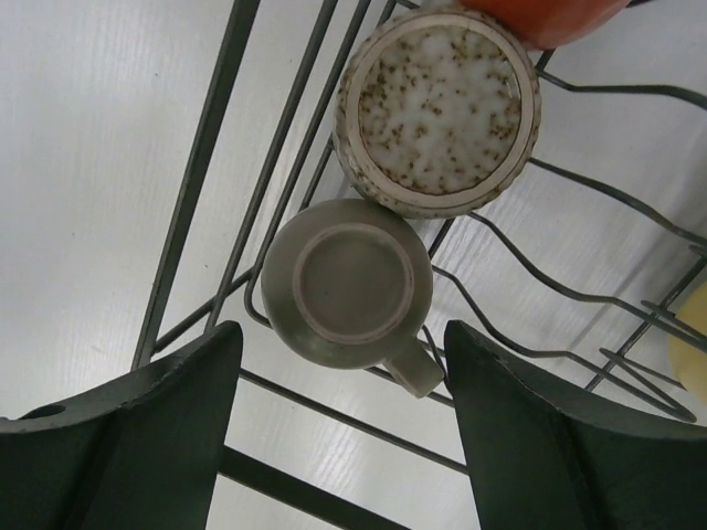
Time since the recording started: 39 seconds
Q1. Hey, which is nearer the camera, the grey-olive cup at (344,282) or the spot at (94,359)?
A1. The grey-olive cup at (344,282) is the nearer one.

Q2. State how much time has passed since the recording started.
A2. 39 seconds

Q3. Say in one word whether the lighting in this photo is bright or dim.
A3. Dim

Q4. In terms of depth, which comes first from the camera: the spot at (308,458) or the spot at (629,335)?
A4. The spot at (629,335) is closest.

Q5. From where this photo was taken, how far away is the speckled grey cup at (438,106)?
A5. Looks like 14.1 centimeters.

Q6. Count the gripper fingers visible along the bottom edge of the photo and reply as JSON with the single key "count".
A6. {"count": 2}

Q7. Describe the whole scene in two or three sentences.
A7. A dark wire rack stands on a pale surface, holding an upside-down grey-olive cup with a handle and a speckled round piece of crockery next to it. Part of an orange-red object shows at the top and part of a yellow one at the right edge. Two dark gripper fingers reach in from the bottom, on either side of the plain cup.

